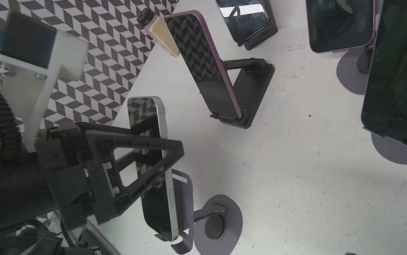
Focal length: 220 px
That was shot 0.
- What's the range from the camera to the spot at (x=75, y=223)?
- 7.2 inches
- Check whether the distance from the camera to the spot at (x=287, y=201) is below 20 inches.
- yep
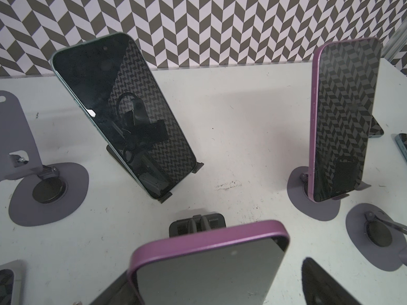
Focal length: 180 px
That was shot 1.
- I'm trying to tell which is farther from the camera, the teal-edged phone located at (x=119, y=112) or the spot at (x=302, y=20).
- the spot at (x=302, y=20)
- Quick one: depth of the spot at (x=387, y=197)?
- 10.0 inches
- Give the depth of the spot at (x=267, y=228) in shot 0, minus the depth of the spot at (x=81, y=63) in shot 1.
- 3.5 inches
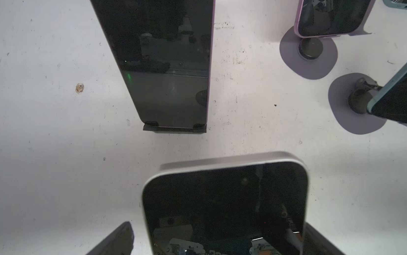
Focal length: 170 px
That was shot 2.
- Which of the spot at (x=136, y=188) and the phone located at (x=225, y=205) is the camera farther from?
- the spot at (x=136, y=188)
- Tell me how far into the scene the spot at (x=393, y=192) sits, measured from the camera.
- 7.9 inches
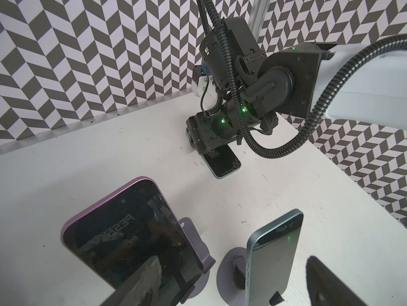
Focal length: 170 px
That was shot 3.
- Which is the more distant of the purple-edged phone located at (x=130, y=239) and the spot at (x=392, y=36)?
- the spot at (x=392, y=36)
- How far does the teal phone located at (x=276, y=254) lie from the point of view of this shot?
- 6.5 inches
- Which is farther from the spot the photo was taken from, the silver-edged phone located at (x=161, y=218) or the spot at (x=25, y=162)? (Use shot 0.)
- the silver-edged phone located at (x=161, y=218)
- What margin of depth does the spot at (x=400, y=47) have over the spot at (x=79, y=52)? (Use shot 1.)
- 13.1 inches
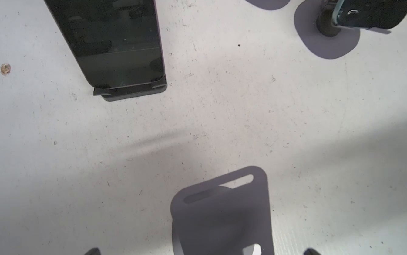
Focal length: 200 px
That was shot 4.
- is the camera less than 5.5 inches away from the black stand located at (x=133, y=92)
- nope
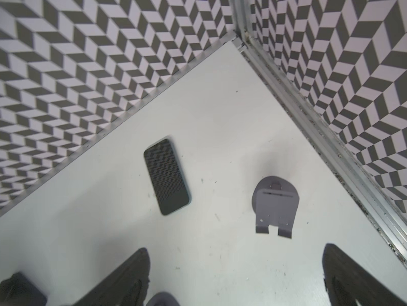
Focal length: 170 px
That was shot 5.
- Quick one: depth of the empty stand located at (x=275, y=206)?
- 8.9 inches
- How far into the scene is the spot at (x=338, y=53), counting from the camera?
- 8.4 inches
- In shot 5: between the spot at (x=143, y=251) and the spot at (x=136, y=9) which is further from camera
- the spot at (x=136, y=9)
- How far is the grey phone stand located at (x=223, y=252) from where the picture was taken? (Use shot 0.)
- 10.9 inches
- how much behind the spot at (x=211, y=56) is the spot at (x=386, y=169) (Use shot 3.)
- 6.2 inches
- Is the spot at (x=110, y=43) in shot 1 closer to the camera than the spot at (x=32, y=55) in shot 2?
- yep
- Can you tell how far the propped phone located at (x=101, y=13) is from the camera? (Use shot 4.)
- 6.0 inches
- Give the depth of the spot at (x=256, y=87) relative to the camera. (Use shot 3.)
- 7.6 inches
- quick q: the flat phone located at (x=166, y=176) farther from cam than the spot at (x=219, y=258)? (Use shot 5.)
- yep
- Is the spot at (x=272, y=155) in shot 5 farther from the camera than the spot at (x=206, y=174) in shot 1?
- yep
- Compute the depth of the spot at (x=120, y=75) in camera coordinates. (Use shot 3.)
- 16.4 inches
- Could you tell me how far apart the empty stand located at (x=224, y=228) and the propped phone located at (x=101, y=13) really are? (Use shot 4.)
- 6.5 inches
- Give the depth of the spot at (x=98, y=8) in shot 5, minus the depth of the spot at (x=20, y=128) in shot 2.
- 3.6 inches
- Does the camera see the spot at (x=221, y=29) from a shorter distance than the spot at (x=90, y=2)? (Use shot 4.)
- nope
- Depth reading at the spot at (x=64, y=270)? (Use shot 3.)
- 10.0 inches
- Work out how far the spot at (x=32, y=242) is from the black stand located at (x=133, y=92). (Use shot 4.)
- 6.5 inches
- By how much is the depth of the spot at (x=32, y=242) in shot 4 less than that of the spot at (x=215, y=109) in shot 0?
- 6.9 inches
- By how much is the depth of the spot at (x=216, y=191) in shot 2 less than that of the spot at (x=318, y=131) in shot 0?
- 7.3 inches
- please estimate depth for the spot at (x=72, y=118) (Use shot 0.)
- 27.0 inches
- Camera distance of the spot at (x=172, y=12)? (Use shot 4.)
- 10.3 inches
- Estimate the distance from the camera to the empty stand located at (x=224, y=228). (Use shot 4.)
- 4.9 inches
